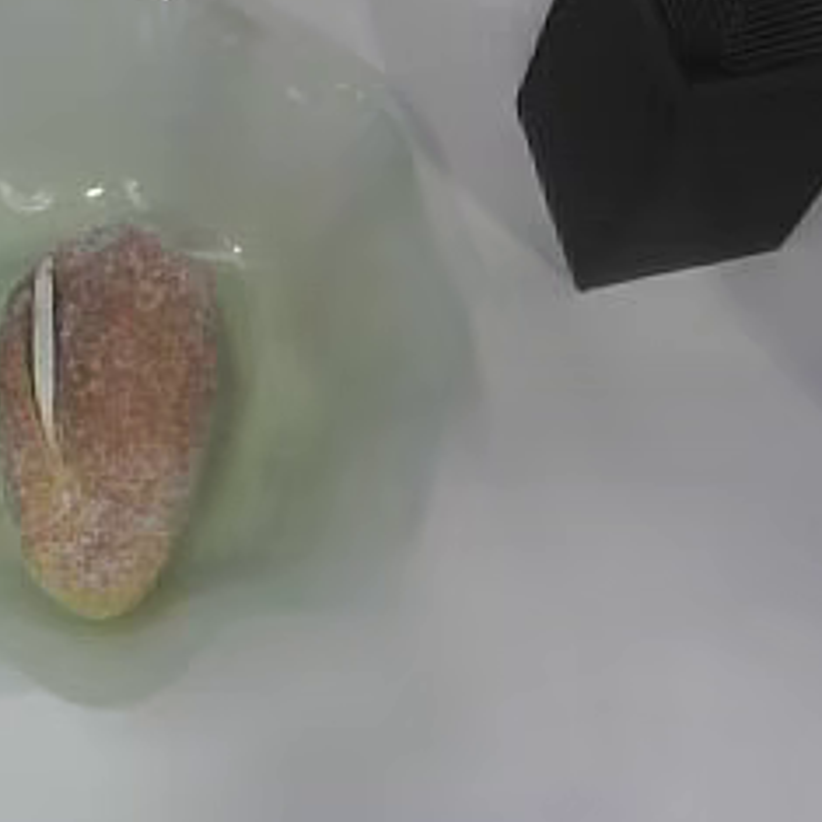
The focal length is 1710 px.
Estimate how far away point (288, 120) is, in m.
0.51
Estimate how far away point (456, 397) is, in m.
0.53
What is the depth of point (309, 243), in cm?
51.7
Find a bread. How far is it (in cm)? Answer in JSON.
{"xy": [103, 449], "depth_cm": 45.3}
